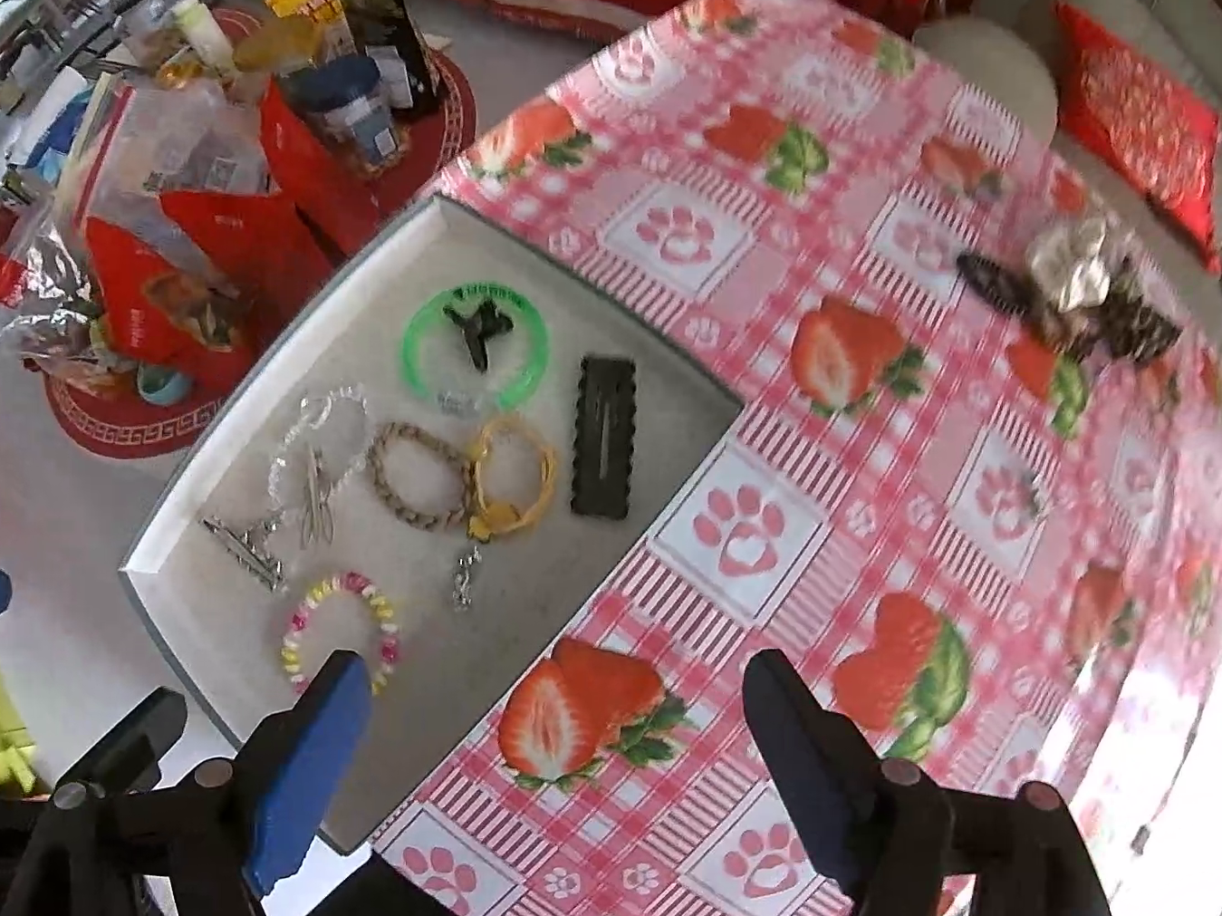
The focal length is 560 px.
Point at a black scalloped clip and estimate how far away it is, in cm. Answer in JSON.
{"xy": [607, 378], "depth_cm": 27.0}
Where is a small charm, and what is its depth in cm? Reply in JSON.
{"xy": [486, 321], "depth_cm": 27.3}
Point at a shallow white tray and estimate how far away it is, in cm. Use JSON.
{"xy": [215, 623], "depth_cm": 27.5}
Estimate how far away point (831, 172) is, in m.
0.299
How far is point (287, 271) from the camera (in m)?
0.429
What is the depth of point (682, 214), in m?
0.300
